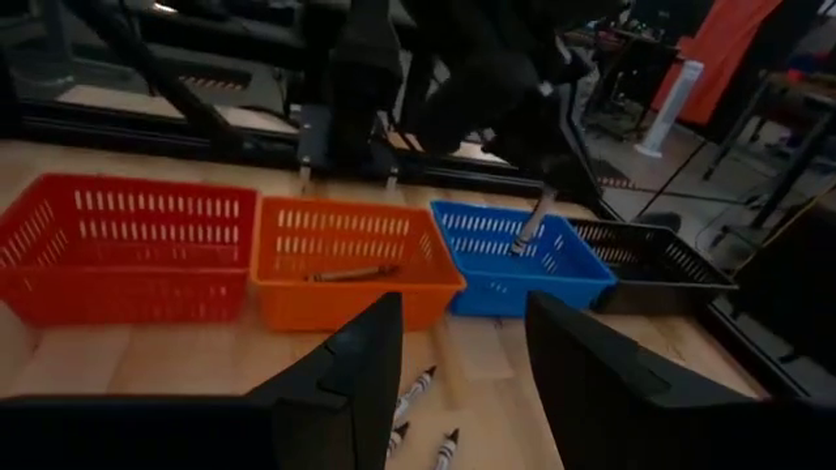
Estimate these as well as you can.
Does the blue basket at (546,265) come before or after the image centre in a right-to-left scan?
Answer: Before.
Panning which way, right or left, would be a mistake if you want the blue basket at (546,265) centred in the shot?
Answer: Left.
